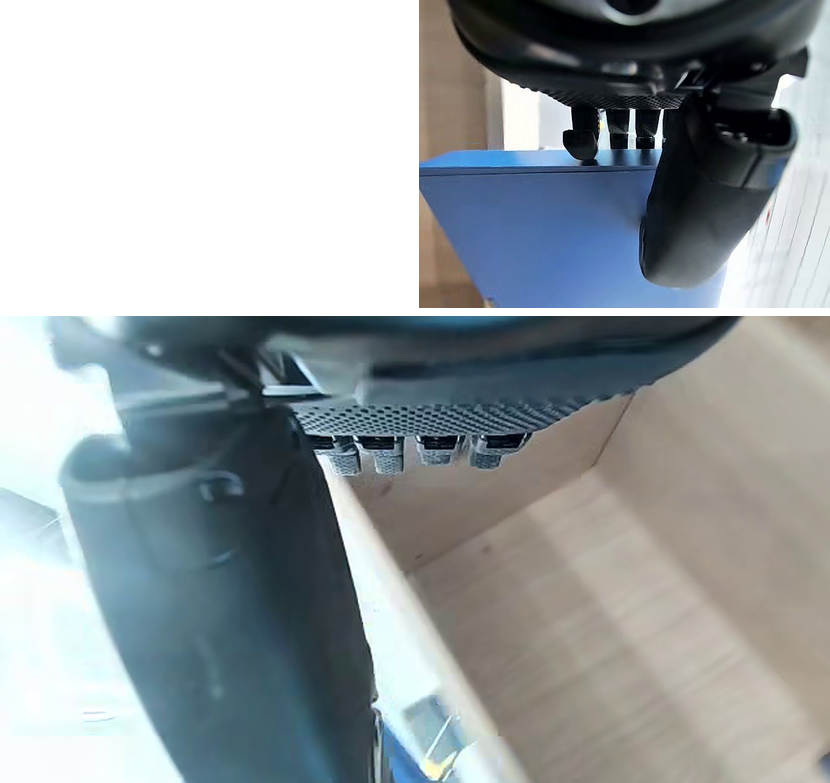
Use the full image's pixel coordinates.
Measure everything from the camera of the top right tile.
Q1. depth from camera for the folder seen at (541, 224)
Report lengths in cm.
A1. Roughly 13.1 cm.

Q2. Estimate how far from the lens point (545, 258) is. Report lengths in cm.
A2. Roughly 14.4 cm.

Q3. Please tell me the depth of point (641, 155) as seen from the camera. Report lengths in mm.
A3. Around 124 mm.

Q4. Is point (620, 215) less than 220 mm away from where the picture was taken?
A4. Yes

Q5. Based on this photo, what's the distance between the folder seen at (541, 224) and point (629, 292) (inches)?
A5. Best guess: 3.5 in.

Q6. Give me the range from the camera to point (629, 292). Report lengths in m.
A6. About 0.154 m from the camera.

